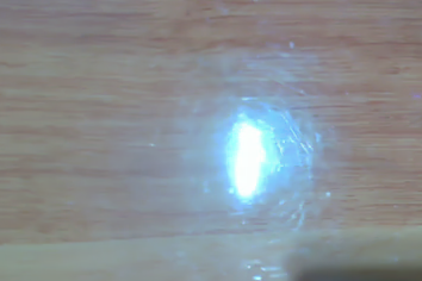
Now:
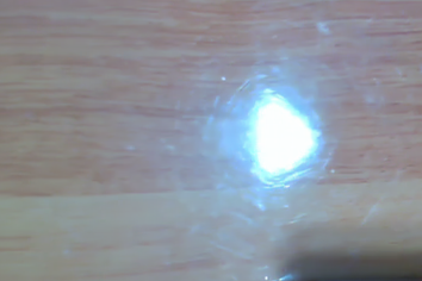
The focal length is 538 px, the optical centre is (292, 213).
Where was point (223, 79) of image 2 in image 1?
[152, 145]
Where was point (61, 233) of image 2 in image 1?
[9, 276]
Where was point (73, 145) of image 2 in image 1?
[21, 201]
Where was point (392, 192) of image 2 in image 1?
[294, 242]
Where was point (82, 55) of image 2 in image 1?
[31, 125]
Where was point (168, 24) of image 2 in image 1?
[105, 99]
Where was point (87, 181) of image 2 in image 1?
[32, 231]
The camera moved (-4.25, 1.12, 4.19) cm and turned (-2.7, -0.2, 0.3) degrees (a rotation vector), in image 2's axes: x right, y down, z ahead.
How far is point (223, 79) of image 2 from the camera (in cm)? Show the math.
In image 1: (152, 145)
Lens distortion: small
Corrected for the turn = (152, 145) rotated by (2.7, 0.2, -0.3) degrees = (153, 120)
Parallax in x = 153 - 223 = -70 px
Pixels from centre = 153 - 292 = -139 px
Depth = (focal length * move right - pixels from centre * move ahead) / parallax = (538 * (-4.25) - (-139) * 4.19) / (-70) = (-2286.5 - (-582.41)) / (-70) = -1704.09 / (-70) = 24.3 cm
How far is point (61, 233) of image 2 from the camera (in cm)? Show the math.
In image 1: (9, 276)
Lens distortion: small
Corrected for the turn = (9, 276) rotated by (2.7, 0.2, -0.3) degrees = (13, 252)
Parallax in x = 13 - 61 = -48 px
Pixels from centre = 13 - 292 = -279 px
Depth = (focal length * move right - pixels from centre * move ahead) / parallax = (538 * (-4.25) - (-279) * 4.19) / (-48) = (-2286.5 - (-1169.01)) / (-48) = -1117.49 / (-48) = 23.3 cm
